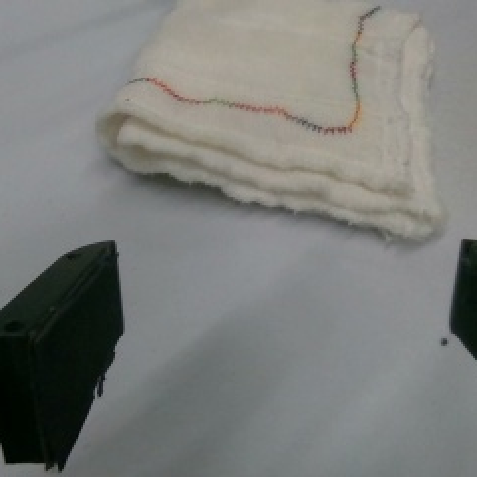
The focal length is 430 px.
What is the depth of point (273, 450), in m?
0.127
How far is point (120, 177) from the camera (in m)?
0.183
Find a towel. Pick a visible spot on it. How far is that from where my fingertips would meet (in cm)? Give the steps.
Where the fingertips would meet: at (279, 267), depth ≈ 11.4 cm
Towel: at (267, 108), depth ≈ 19.0 cm
Ahead = object depth - fingertip depth = 19.0 - 11.4 = 7.6 cm
Right of the fingertips ≈ 0.1 cm
Down from the fingertips ≈ -6.5 cm
Total distance = sqrt(ahead^2 + right^2 + down^2) = sqrt(7.6^2 + 0.1^2 + (-6.5)^2) = 10.0 cm
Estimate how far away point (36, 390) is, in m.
0.065
